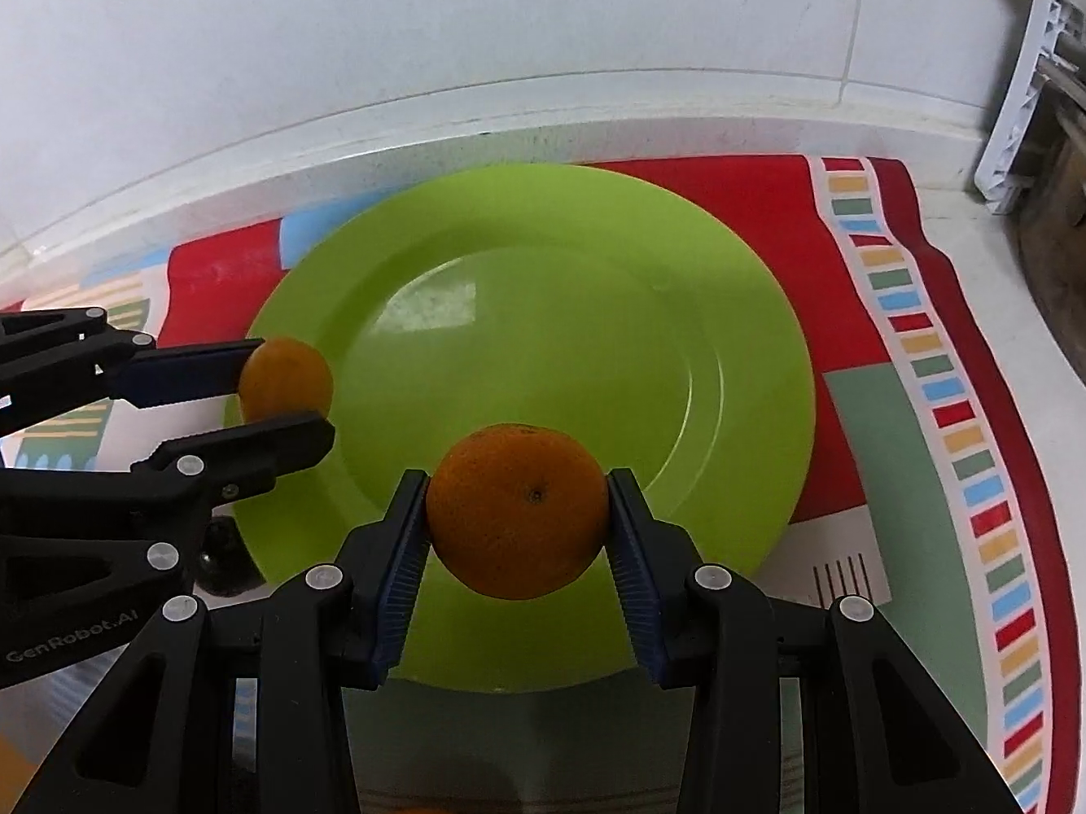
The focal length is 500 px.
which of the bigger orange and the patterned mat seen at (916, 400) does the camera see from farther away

The patterned mat.

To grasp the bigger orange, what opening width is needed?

38 millimetres.

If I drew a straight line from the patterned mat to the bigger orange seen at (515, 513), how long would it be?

175 millimetres.

